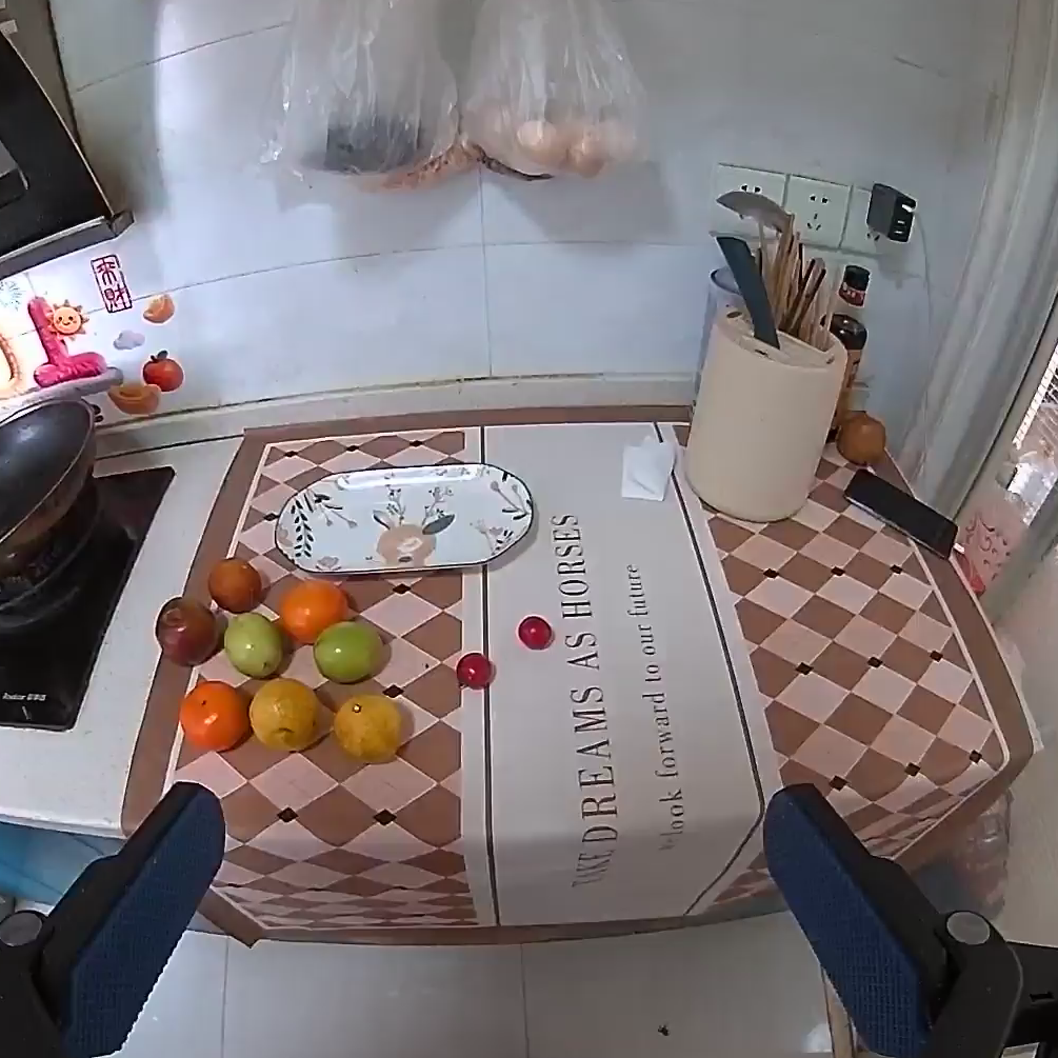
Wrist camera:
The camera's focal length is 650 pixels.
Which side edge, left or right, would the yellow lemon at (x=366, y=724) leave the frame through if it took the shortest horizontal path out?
left
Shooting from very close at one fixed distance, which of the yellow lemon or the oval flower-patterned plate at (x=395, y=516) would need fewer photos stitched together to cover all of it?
the yellow lemon
